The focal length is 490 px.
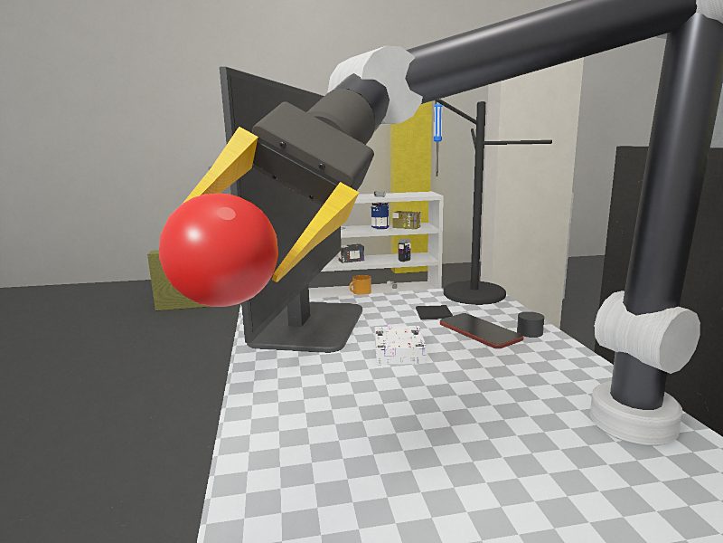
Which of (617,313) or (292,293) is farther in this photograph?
(292,293)

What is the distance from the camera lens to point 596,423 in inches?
22.62

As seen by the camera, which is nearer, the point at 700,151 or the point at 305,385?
the point at 700,151

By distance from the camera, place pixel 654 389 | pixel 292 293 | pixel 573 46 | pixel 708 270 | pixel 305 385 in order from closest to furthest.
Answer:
1. pixel 573 46
2. pixel 654 389
3. pixel 305 385
4. pixel 292 293
5. pixel 708 270

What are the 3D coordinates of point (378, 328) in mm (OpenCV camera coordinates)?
(28, 95, 813)

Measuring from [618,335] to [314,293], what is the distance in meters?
1.978

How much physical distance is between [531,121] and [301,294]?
1.635 metres

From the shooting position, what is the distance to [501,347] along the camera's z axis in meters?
0.791

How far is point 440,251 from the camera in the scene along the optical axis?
2.364 m

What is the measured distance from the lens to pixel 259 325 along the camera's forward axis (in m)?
0.658

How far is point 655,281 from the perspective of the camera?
20.14 inches

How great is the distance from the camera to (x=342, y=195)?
14.18 inches

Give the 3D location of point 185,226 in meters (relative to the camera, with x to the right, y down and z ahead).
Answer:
(-0.098, -0.025, 0.274)

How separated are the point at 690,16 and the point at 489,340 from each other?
0.503 m

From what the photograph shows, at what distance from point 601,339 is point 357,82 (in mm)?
394

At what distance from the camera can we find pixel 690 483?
481mm

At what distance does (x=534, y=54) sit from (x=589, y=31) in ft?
0.172

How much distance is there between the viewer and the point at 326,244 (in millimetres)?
1001

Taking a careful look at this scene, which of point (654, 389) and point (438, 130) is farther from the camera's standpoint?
point (438, 130)

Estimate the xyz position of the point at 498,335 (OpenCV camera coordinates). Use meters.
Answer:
(0.230, 0.107, 0.826)

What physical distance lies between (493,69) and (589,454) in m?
0.413

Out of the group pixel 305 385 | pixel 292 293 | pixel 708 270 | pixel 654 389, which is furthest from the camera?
pixel 708 270

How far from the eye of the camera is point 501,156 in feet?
6.943
